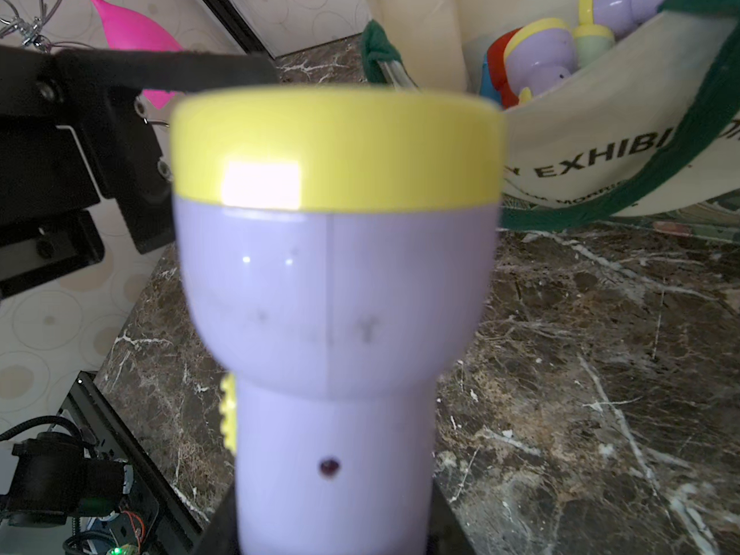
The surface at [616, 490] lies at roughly 26.2 cm from the camera.
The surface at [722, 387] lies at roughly 26.0 cm from the camera.
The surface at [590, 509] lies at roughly 26.4 cm from the camera.
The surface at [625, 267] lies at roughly 31.5 cm from the camera.
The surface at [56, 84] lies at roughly 11.9 cm from the camera.
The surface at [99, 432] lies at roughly 56.9 cm from the camera.
